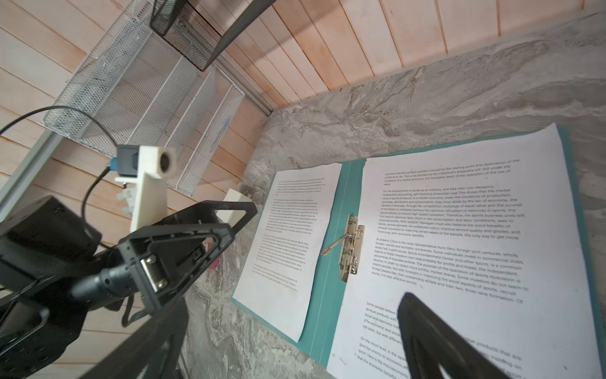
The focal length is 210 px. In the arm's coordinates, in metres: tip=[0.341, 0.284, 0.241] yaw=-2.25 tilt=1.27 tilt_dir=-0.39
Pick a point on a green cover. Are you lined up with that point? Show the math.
Green cover: pixel (314, 344)
Where the gripper would land if lowered vertically: (429, 342)
Gap right in the picture ≈ -0.149 m
Gap up in the picture ≈ 0.007 m
Picture right, in the arm's axes = (cos(yaw), sin(yaw)) = (cos(-2.25), sin(-2.25)) = (-0.628, -0.778)
Picture up, in the arm's axes = (-sin(yaw), cos(yaw)) = (0.778, -0.628)
Move = gap right × picture right + gap up × picture up = -0.149 × (-0.628, -0.778) + 0.007 × (0.778, -0.628) = (0.099, 0.112) m
Goal = tip + move = (0.341, 0.284) + (0.099, 0.112) = (0.440, 0.396) m
Length of the move = √(0.099² + 0.112²) = 0.149 m
Lined up (within 0.02 m)? 0.149 ≥ 0.02, so no
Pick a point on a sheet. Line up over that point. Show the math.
Sheet: pixel (276, 278)
Where the gripper would land if lowered vertically: (429, 342)
Gap right in the picture ≈ -0.229 m
Gap up in the picture ≈ 0.109 m
Picture right, in the arm's axes = (cos(yaw), sin(yaw)) = (cos(-2.25), sin(-2.25)) = (-0.628, -0.778)
Picture up, in the arm's axes = (-sin(yaw), cos(yaw)) = (0.778, -0.628)
Move = gap right × picture right + gap up × picture up = -0.229 × (-0.628, -0.778) + 0.109 × (0.778, -0.628) = (0.229, 0.110) m
Goal = tip + move = (0.341, 0.284) + (0.229, 0.110) = (0.570, 0.394) m
Length of the move = √(0.229² + 0.110²) = 0.254 m
Lined up to begin with (within 0.02 m)? 0.254 ≥ 0.02, so no
